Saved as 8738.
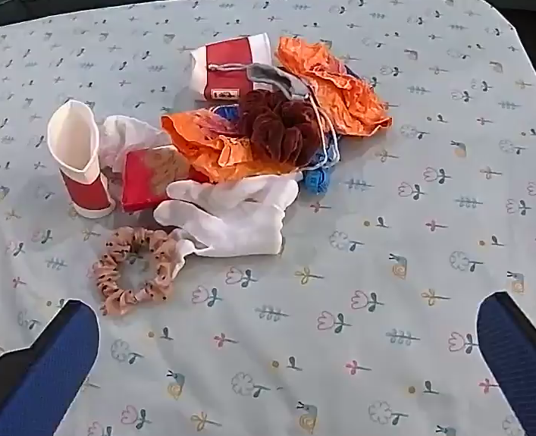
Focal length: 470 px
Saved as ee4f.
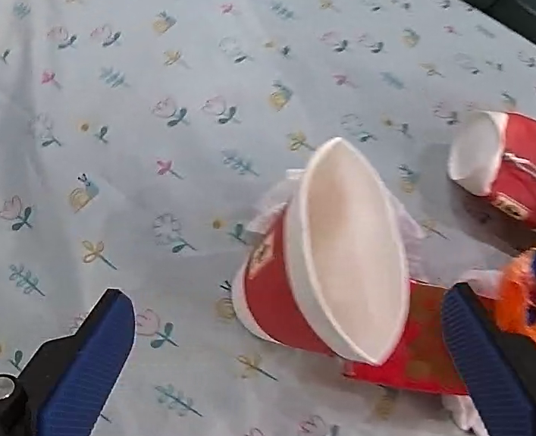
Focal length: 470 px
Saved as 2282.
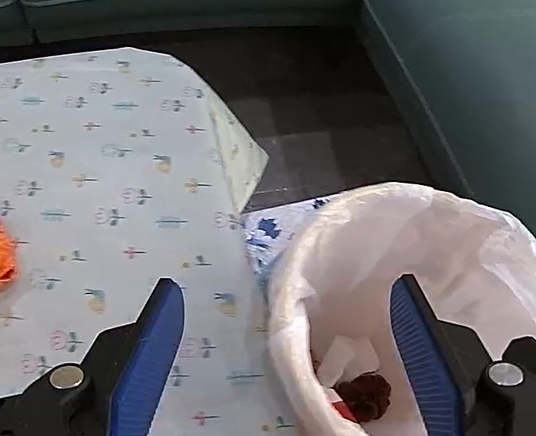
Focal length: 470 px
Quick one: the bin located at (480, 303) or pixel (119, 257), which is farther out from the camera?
the bin located at (480, 303)
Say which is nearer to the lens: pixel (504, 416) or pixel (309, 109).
pixel (504, 416)
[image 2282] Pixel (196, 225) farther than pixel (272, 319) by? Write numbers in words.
six centimetres
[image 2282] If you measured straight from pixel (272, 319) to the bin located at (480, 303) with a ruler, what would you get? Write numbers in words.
twenty-three centimetres
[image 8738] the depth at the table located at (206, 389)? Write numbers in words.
thirty-two centimetres
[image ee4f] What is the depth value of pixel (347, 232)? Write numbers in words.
eighteen centimetres
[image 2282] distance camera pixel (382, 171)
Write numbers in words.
one hundred two centimetres
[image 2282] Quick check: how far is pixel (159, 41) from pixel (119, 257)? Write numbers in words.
eighty-eight centimetres
